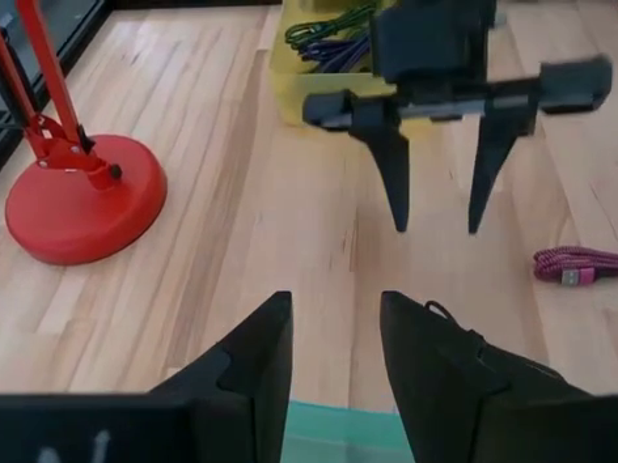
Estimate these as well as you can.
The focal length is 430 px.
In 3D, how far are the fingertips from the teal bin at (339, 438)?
203 mm
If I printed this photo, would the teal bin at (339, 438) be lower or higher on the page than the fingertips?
lower
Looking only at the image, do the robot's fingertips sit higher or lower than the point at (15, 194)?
lower
